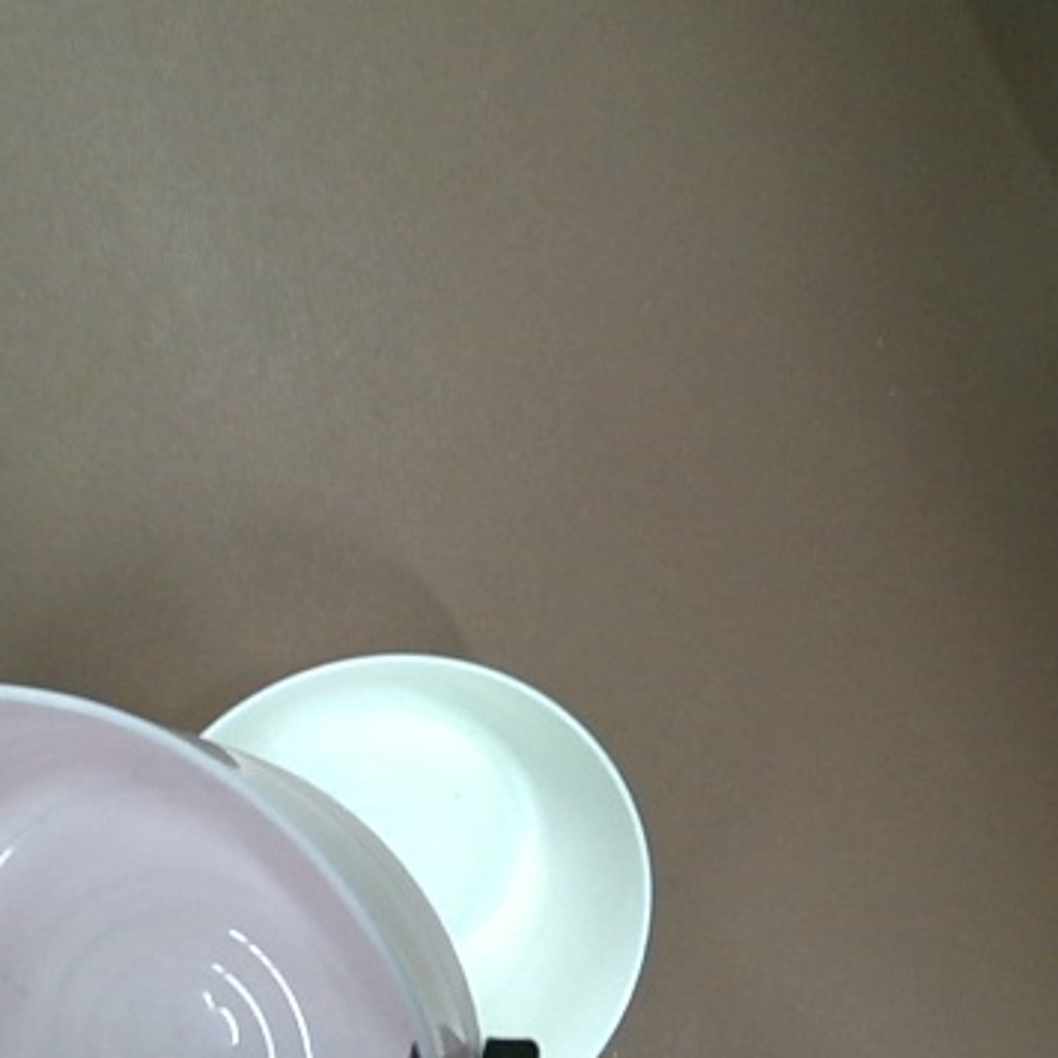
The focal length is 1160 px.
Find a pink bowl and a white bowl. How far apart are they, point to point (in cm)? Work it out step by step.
Pink bowl: at (1, 1017), depth ≈ 18.7 cm
White bowl: at (511, 853), depth ≈ 28.8 cm
Offset in the image plane ≈ 8.1 cm
Depth offset = 28.8 − 18.7 = 10.1 cm
Distance = √(offset in the image plane² + depth offset²) = √(8.1² + 10.1²) = 12.9 cm
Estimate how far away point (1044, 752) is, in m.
0.360
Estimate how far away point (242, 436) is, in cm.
27.5
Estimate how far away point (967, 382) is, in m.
0.334
